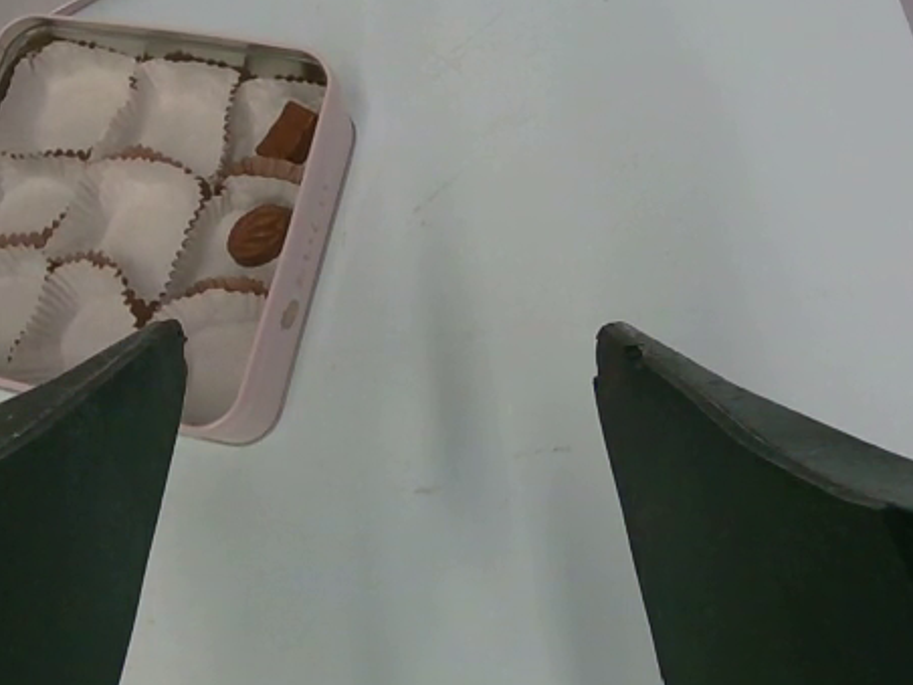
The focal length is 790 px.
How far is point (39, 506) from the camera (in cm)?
9.0
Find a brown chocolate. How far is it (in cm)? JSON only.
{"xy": [255, 241], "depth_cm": 37.4}
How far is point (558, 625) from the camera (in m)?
0.322
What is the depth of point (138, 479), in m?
0.123
